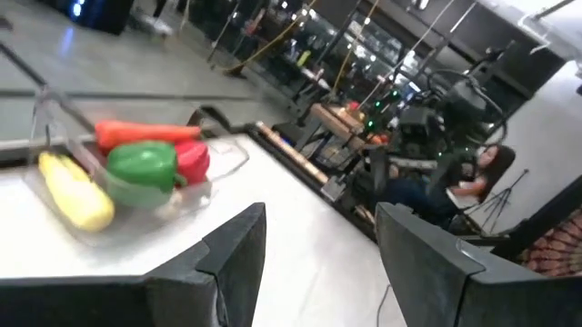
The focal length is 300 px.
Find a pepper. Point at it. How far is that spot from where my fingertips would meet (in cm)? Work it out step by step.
Where the fingertips would meet: pixel (321, 217), depth ~ 11.0 cm
Pepper: pixel (142, 162), depth ~ 33.3 cm
Forward = object depth - fingertip depth = 33.3 - 11.0 = 22.3 cm
Right of the fingertips ~ -18.2 cm
Down from the fingertips ~ -2.4 cm
Distance = sqrt(forward**2 + right**2 + down**2) = sqrt(22.3**2 + (-18.2)**2 + (-2.4)**2) = 28.9 cm
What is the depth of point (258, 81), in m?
4.668
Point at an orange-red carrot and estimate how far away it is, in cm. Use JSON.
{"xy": [118, 133], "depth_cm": 39.1}
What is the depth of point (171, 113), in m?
2.448
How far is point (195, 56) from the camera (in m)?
4.148
